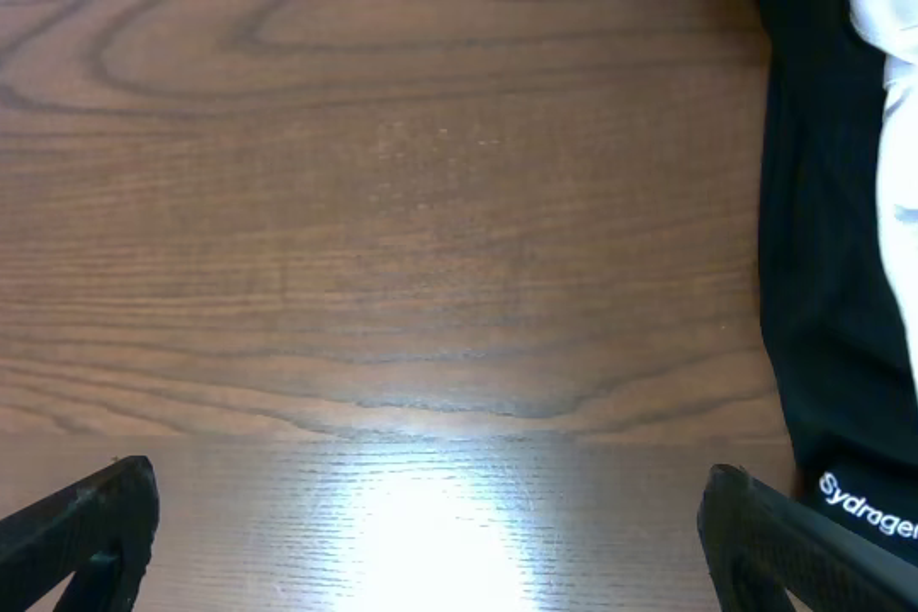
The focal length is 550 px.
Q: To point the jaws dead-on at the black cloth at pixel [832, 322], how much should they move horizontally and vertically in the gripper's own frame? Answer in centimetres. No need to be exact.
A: Right by 19 centimeters, down by 4 centimeters.
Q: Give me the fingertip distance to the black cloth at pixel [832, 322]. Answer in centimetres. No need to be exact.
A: 25 centimeters.
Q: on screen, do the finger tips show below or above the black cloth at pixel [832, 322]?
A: Below.
